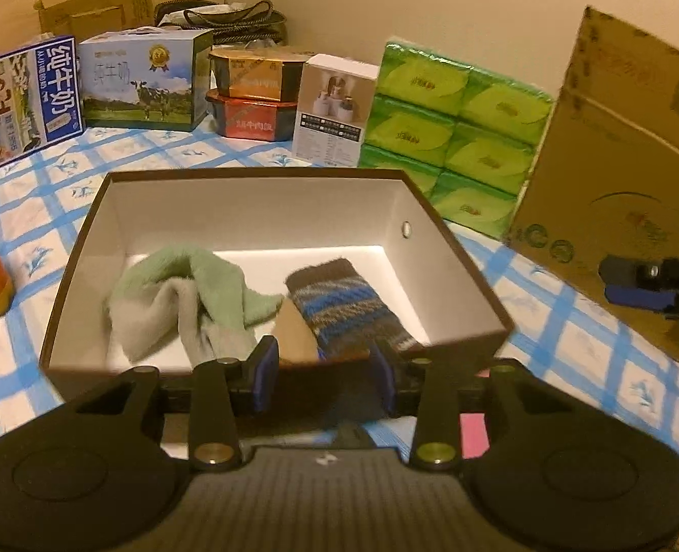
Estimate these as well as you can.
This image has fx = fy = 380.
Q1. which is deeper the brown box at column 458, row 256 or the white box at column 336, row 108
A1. white box

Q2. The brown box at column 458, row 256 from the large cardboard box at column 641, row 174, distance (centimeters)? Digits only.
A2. 31.4

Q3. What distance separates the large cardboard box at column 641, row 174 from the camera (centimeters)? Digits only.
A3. 37.3

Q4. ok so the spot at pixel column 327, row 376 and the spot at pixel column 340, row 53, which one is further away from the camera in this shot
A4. spot at pixel column 340, row 53

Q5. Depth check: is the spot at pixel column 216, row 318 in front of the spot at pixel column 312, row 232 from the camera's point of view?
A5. yes

